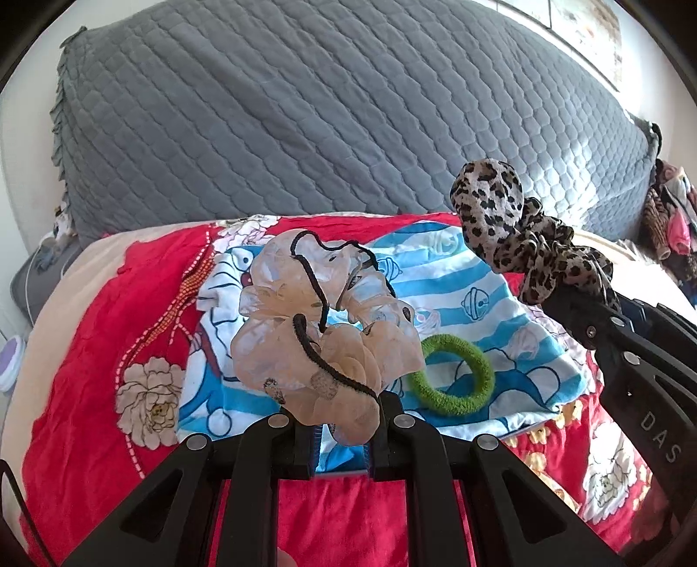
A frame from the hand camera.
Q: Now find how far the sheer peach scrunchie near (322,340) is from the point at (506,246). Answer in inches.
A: 3.6
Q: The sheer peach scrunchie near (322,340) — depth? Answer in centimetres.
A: 9.2
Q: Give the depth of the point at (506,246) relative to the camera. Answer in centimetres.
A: 10.4
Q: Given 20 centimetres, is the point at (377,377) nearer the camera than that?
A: Yes.
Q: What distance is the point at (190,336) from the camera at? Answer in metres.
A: 0.241
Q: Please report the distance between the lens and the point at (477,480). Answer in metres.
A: 0.054
